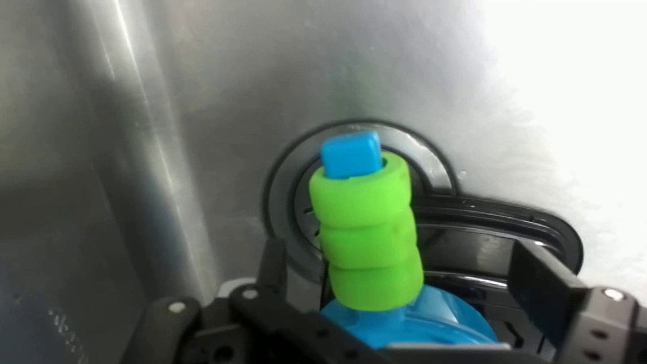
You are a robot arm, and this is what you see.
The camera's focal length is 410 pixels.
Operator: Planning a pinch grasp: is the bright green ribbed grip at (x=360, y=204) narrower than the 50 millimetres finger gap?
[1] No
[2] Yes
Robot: [2]
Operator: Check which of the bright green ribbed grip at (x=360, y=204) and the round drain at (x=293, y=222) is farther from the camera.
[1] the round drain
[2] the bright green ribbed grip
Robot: [1]
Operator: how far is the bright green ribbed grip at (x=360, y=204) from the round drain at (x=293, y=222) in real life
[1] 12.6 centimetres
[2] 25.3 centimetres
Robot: [1]
